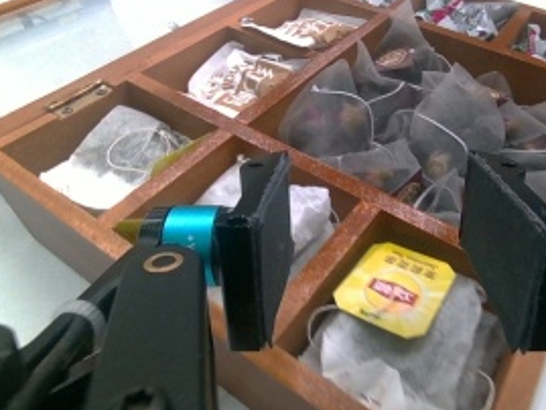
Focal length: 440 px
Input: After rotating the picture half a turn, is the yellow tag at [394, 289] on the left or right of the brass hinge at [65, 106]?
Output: left
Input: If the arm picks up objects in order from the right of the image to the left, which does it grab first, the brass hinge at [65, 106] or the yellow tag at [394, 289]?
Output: the yellow tag
